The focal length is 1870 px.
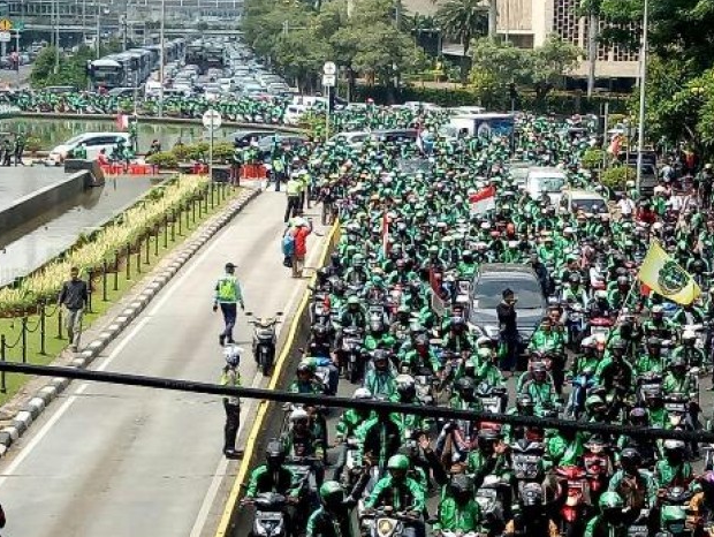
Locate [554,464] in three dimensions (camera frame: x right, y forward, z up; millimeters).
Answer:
(1523, 14426, -1514)

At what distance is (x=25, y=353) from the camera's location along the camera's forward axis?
76.1 feet

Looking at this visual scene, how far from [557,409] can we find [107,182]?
38.2 meters

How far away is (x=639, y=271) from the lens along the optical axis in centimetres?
2328

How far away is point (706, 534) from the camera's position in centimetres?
1260

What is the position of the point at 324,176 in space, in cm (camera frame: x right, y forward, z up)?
(-79, 4516, 221)

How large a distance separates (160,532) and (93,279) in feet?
50.9

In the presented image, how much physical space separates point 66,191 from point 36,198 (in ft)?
12.8

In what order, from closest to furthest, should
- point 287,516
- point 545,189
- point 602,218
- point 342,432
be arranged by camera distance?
point 287,516 → point 342,432 → point 602,218 → point 545,189

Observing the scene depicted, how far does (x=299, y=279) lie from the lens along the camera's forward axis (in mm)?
32126

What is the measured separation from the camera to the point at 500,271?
2480cm

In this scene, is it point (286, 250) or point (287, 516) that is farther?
point (286, 250)

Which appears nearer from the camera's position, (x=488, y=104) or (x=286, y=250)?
(x=286, y=250)

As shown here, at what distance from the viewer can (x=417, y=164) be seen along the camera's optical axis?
4538 centimetres

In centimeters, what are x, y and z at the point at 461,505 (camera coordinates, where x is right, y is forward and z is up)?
(71, 1279, -162)

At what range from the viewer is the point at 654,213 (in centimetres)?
3675

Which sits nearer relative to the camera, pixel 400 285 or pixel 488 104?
pixel 400 285

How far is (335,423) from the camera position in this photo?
20.0m

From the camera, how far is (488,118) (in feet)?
198

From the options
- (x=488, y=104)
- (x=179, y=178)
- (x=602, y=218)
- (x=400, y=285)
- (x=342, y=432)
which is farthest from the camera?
(x=488, y=104)

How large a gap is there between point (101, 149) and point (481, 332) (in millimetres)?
39154

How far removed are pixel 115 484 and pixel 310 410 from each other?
7.72ft

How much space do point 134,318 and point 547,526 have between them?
1525 cm
